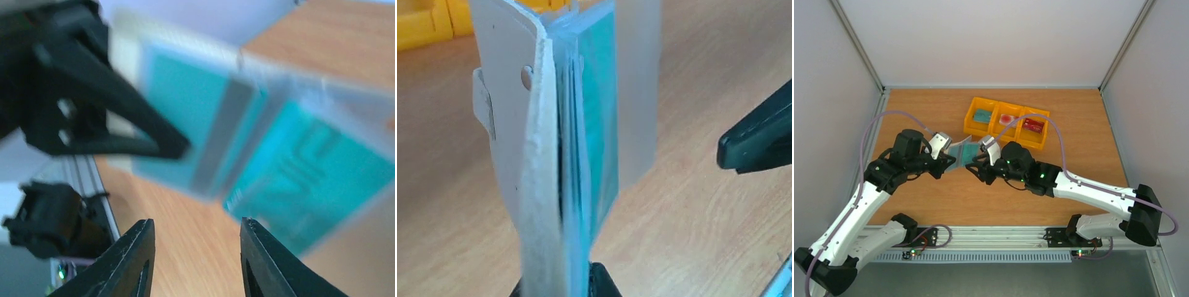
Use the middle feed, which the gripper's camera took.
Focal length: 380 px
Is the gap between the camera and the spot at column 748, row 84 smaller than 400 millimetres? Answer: no
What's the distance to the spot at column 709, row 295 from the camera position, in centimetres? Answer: 36.0
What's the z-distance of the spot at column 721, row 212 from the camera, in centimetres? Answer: 39.9
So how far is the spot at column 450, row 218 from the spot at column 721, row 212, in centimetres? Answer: 26.6
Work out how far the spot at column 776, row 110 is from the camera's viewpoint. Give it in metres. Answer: 0.112
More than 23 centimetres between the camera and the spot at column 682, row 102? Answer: yes
